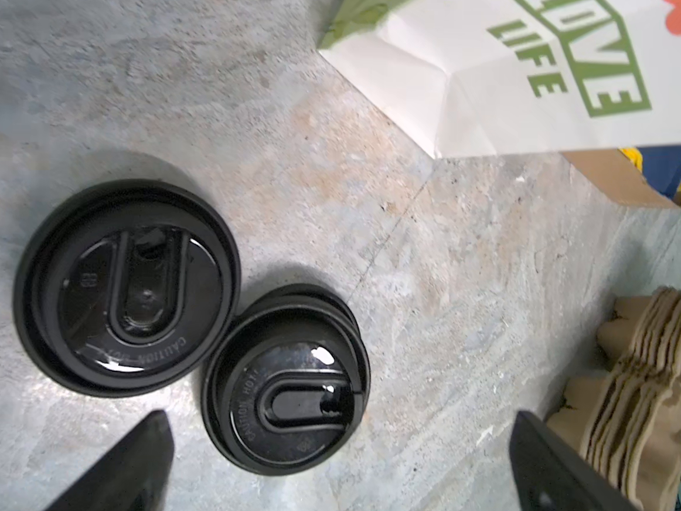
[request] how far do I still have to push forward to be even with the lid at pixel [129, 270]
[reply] Something like 7.2 cm.
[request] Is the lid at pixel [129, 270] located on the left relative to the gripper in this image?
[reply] Yes.
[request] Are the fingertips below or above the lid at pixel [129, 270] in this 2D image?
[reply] In the 2D image, the fingertips are below the lid at pixel [129, 270].
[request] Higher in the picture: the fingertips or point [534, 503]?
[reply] The fingertips are higher in the picture.
